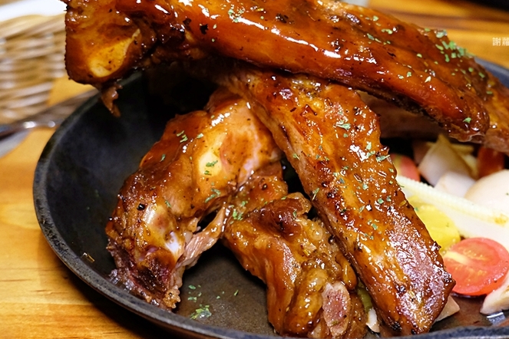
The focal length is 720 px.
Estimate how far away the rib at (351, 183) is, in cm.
29.5
